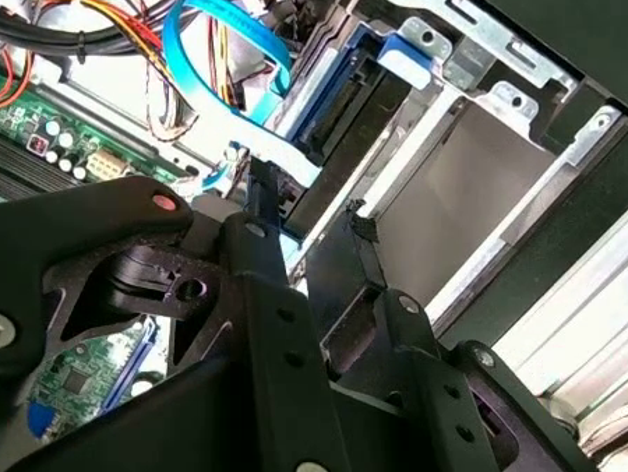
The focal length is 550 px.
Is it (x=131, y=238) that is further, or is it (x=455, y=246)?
(x=455, y=246)

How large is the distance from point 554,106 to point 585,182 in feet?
0.083

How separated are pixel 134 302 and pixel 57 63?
265 millimetres

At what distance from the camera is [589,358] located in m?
0.426

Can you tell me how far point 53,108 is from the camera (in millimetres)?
316

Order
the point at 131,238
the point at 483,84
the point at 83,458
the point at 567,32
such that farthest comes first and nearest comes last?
the point at 483,84
the point at 567,32
the point at 131,238
the point at 83,458

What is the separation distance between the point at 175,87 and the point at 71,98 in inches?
2.84

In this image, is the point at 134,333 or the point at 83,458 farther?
the point at 134,333

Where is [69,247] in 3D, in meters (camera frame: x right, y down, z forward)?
(-0.038, 0.002, 0.083)

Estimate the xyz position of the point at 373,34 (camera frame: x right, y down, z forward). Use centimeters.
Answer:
(1.9, -6.4, 18.0)

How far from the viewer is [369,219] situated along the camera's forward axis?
16.1 centimetres

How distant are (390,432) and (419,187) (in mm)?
255

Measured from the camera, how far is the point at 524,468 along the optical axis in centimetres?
10.3

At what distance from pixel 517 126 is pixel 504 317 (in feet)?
0.215

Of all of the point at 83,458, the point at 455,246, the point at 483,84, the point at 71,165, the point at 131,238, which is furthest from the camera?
the point at 71,165

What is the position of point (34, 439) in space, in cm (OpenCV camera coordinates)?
(-3.5, 2.5, 6.5)

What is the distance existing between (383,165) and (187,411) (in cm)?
13.9

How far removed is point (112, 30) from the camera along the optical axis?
0.262m

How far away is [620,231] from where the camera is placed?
0.381 m

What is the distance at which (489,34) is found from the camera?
0.163 meters

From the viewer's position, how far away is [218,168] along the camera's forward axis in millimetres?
279

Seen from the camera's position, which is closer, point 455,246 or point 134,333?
point 455,246

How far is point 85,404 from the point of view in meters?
0.410
